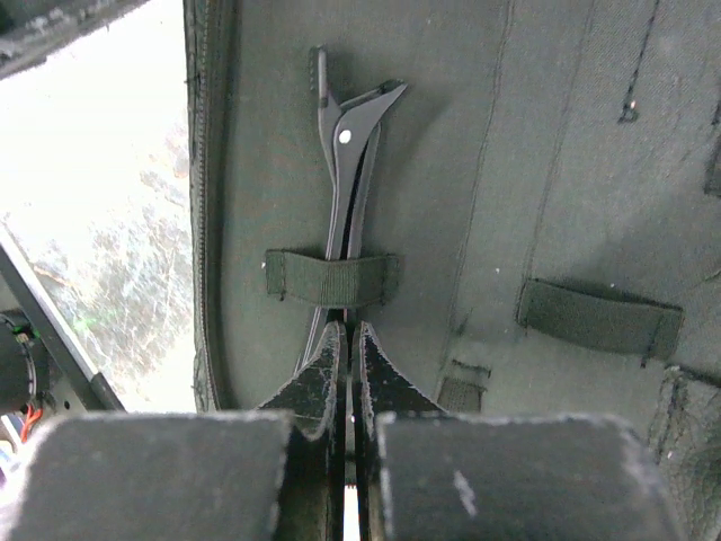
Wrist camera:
[request] Verify: width of the black strap at column 629, row 327 > 4 centimeters?
A) Yes B) No
[reply] B
